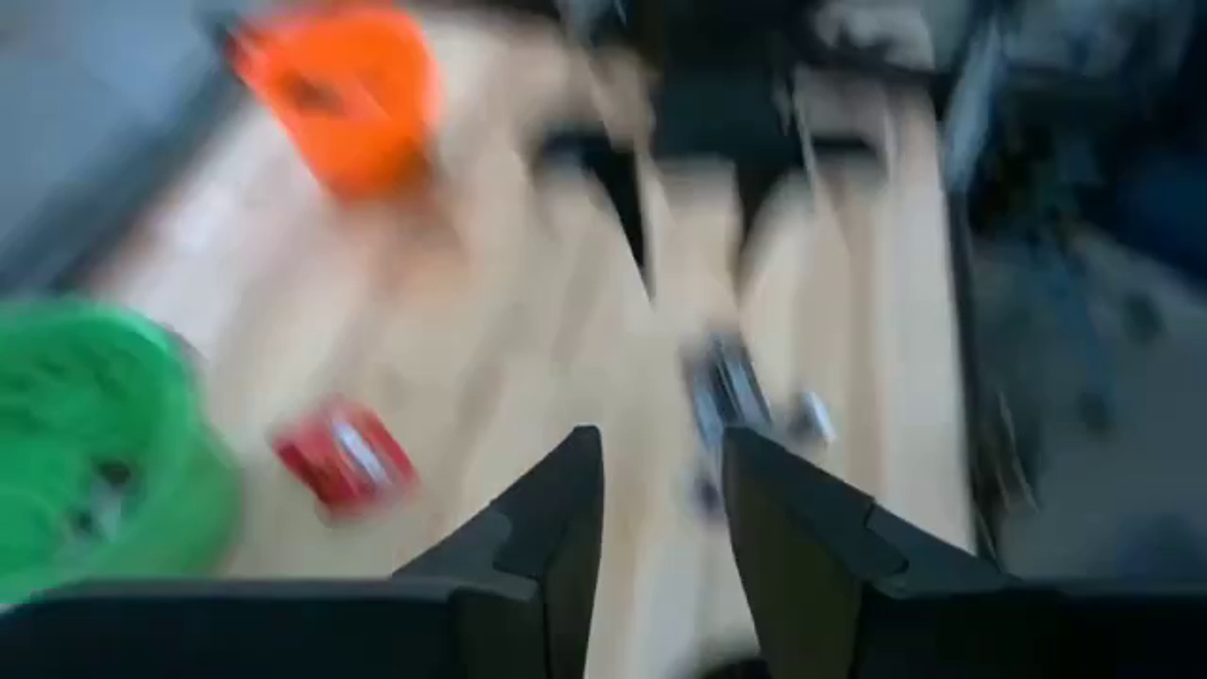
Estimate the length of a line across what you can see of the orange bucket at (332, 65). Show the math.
Physical size ≈ 12.6 cm
Edges: (277, 116), (436, 84)
Apparent size = √((436 − 277)² + (116 − 84)²) = 162 px
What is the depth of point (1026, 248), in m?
0.802
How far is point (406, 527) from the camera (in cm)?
41.7
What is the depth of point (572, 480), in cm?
8.3
